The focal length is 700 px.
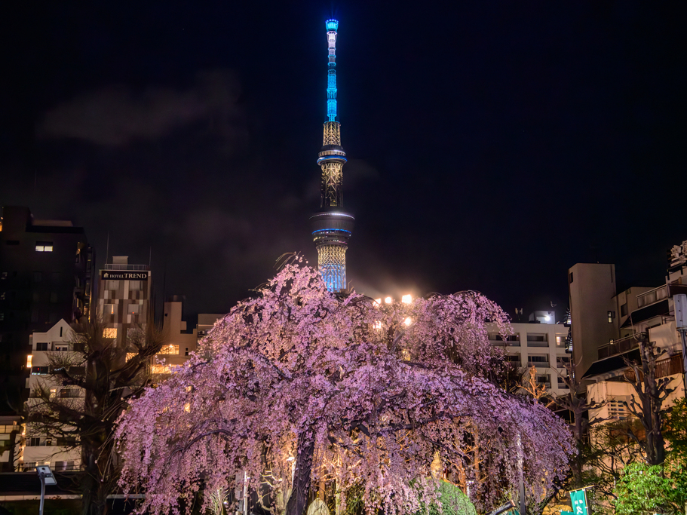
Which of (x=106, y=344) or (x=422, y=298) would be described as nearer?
(x=422, y=298)

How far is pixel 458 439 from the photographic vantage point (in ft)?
44.7

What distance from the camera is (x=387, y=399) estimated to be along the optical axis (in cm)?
1312

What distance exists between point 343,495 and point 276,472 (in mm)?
3465

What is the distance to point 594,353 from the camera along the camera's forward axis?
1999 inches

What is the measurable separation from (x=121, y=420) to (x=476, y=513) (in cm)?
879

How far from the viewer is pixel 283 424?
12507 mm

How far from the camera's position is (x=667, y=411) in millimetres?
22849

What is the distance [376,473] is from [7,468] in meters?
60.3

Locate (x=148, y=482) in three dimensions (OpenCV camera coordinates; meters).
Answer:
(-3.55, 4.10, 12.72)

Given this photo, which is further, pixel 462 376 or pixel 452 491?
pixel 452 491

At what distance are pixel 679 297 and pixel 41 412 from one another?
77.7 feet

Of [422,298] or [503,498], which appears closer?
[422,298]

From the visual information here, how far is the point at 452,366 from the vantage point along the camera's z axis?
49.7ft

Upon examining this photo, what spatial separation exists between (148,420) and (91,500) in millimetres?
13606

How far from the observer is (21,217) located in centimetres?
7357

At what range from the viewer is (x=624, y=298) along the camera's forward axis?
49.4m

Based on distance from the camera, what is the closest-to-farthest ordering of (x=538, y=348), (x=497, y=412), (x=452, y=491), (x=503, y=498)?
(x=497, y=412) → (x=452, y=491) → (x=503, y=498) → (x=538, y=348)

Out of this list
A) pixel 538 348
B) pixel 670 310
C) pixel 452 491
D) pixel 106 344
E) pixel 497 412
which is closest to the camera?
pixel 497 412

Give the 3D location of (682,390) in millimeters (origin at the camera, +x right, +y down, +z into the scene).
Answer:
(13033, 5143, 27299)

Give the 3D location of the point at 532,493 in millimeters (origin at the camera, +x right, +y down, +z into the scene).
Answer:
(4421, 5540, 16575)

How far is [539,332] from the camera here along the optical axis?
78059 mm

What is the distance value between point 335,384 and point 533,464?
3972 millimetres
